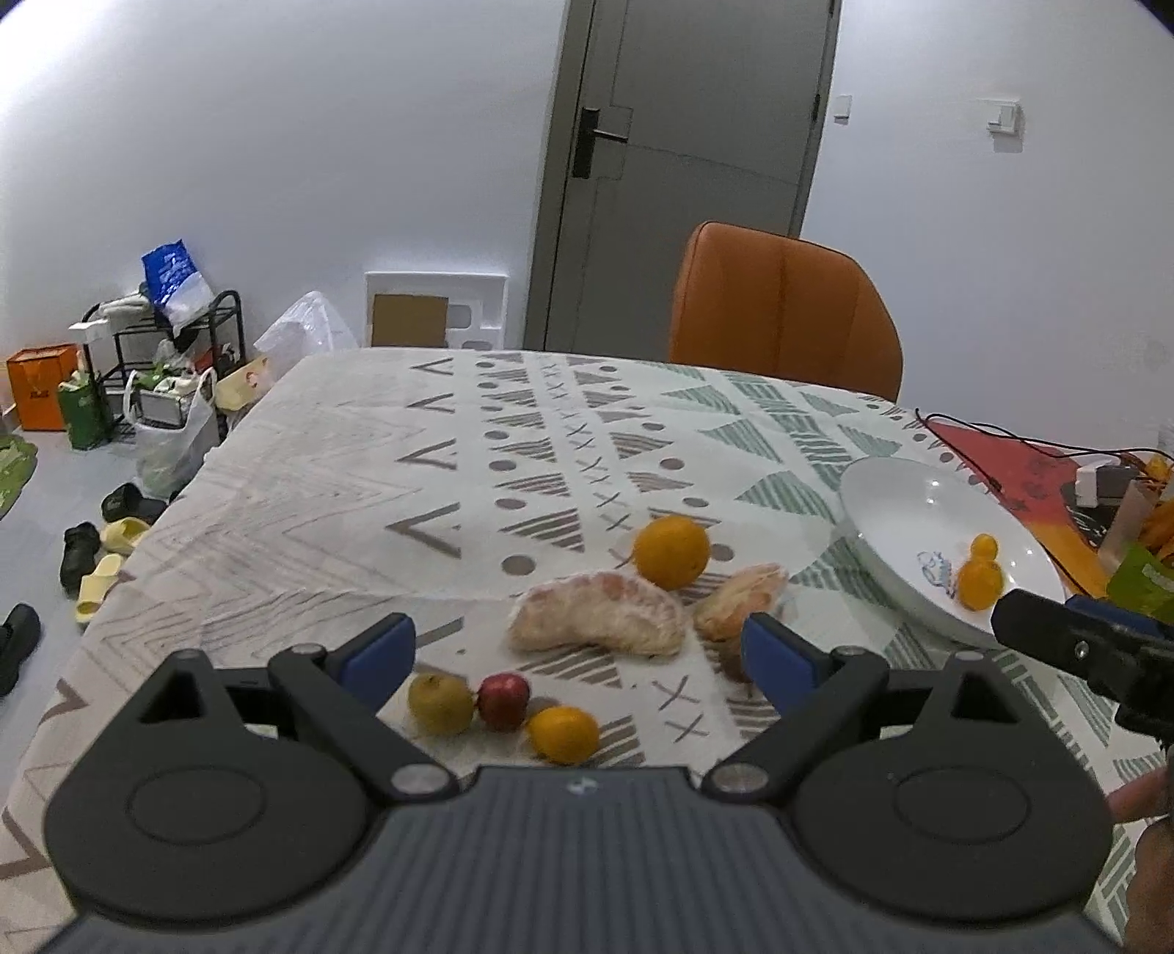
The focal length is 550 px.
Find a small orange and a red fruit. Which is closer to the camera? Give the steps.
Small orange: pixel (670, 551), depth ≈ 28.8 cm
Red fruit: pixel (503, 697), depth ≈ 21.0 cm
Compare the depths: 21.0 < 28.8
Closer: red fruit
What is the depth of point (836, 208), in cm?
145.7
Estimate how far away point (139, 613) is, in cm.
21.4
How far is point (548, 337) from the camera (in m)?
1.804
